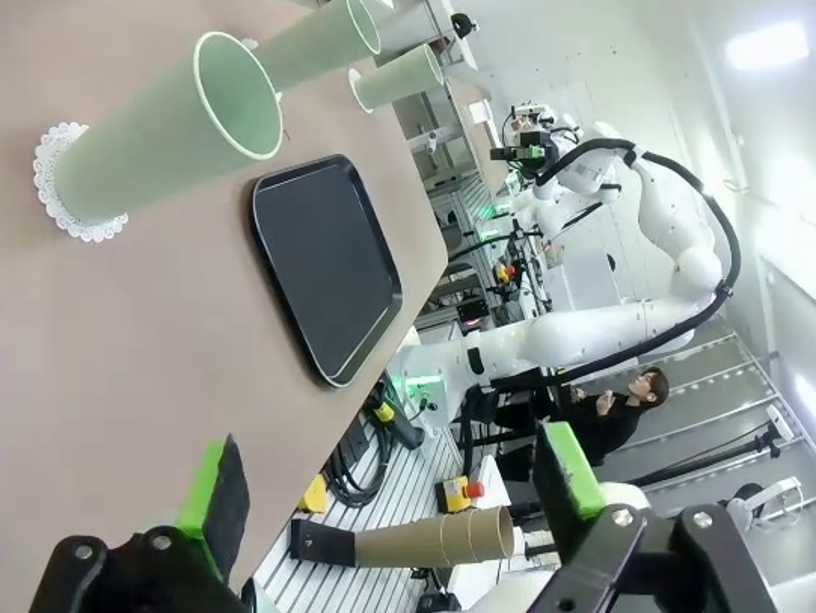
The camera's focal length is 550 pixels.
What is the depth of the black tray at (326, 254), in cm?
71.6
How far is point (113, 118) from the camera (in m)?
0.316
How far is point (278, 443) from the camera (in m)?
0.503
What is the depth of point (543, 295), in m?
2.797
